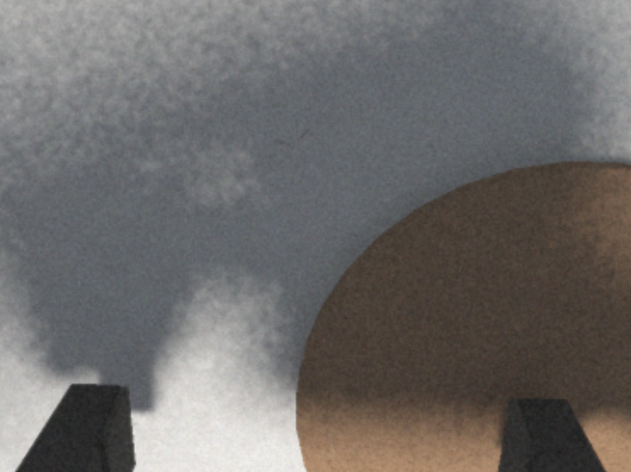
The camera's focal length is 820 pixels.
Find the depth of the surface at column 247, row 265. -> 15.2 centimeters
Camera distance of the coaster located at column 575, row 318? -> 14.9 centimeters
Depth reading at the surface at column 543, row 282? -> 14.6 centimeters
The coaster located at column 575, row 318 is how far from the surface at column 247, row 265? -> 6.1 centimeters
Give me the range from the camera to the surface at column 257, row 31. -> 13.6 centimeters
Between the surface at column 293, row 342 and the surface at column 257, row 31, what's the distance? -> 5.8 centimeters
